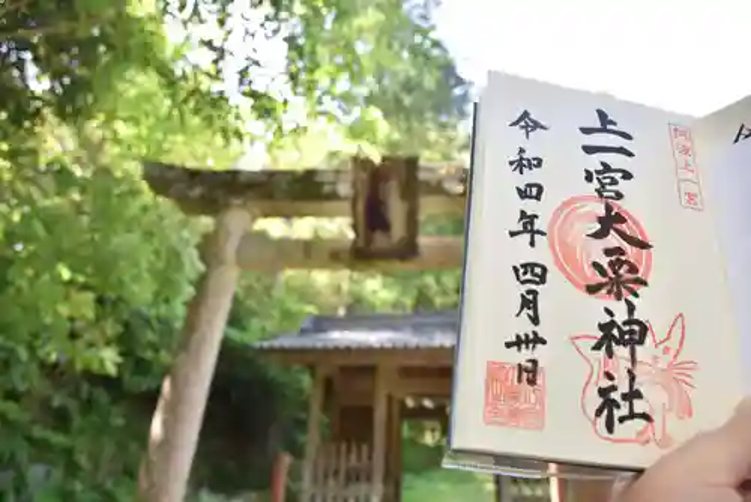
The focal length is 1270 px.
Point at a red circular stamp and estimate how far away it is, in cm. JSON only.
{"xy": [591, 248], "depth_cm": 55.3}
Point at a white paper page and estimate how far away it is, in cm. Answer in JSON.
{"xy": [565, 296], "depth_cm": 54.3}
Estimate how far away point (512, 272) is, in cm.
54.2
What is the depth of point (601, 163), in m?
0.58
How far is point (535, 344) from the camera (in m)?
0.52
